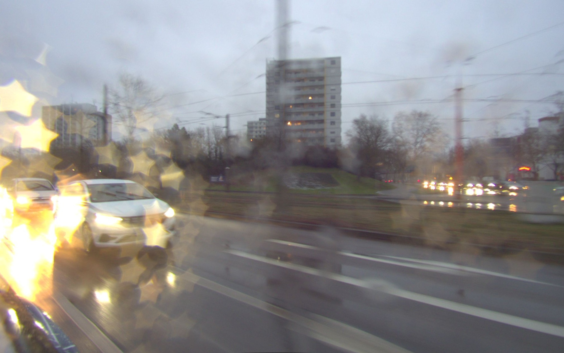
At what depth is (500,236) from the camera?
6.49 m

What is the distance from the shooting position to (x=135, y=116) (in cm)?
1940

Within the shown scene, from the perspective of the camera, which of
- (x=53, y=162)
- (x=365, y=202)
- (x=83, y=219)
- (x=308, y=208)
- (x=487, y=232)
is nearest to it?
(x=83, y=219)

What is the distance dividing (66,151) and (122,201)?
3154 cm

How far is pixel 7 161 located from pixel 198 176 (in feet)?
126

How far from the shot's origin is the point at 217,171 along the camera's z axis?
2358 inches

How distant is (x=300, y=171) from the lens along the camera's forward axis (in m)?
55.9

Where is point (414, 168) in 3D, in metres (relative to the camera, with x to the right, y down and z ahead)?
(36.33, -1.82, 78.09)

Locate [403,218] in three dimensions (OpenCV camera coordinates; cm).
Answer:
(466, 153, 1083)

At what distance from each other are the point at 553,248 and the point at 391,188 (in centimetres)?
5309

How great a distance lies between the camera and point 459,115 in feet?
90.0

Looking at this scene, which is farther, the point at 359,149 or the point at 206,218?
the point at 359,149

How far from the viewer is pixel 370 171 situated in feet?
198

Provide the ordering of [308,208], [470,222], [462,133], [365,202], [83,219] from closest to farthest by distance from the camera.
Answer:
[83,219] → [470,222] → [308,208] → [365,202] → [462,133]

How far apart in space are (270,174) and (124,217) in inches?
1898

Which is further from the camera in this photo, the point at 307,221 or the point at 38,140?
the point at 38,140

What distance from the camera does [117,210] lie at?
670 cm

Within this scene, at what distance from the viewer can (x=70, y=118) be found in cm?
2642

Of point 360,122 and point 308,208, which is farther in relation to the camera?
point 360,122

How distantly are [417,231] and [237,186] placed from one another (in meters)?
45.7

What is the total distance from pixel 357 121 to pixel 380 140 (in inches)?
227

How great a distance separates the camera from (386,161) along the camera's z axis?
168 feet

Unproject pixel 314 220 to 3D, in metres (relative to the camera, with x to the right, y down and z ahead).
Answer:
(1.20, 1.42, 9.58)
